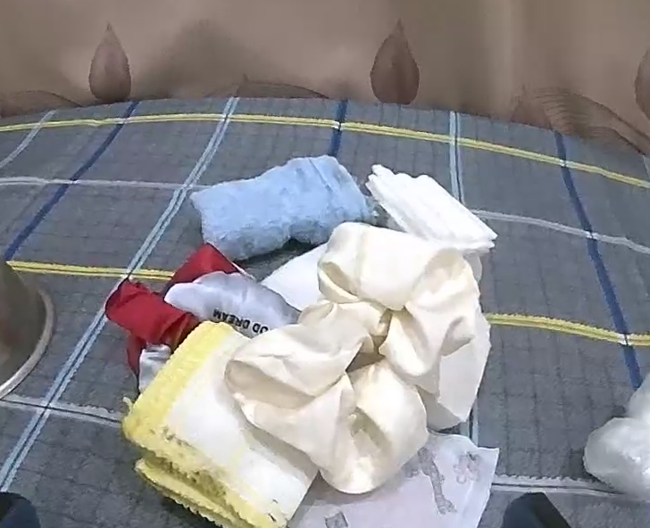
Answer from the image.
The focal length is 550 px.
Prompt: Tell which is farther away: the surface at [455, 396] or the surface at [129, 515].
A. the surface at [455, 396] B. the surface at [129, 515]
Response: A

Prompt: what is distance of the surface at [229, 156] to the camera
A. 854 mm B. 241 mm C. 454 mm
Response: C

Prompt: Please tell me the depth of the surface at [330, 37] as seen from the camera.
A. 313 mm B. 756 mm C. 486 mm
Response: C

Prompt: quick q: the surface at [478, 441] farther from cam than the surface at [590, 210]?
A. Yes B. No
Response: B

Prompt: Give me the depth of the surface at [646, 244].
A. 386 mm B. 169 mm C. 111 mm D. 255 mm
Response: A

